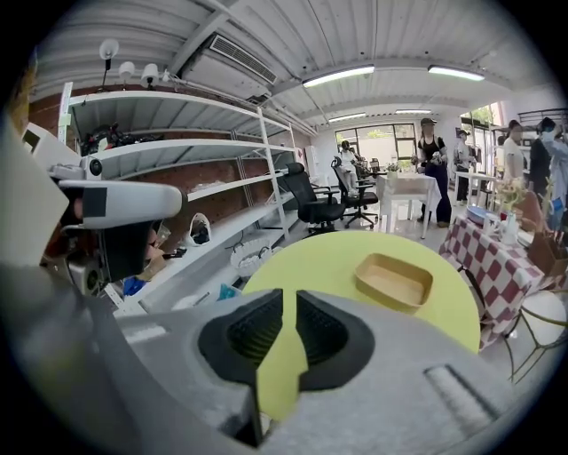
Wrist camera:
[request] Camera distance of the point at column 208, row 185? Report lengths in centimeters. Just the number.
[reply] 118.5
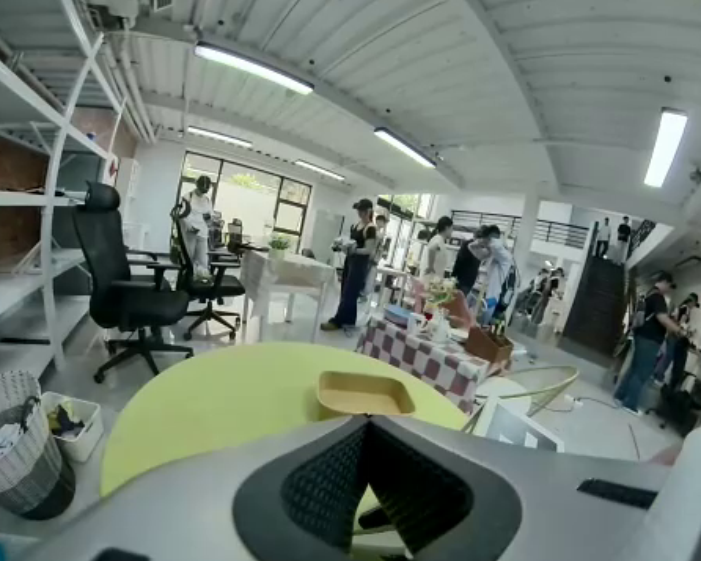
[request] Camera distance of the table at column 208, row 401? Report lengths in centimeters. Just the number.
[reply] 32.1
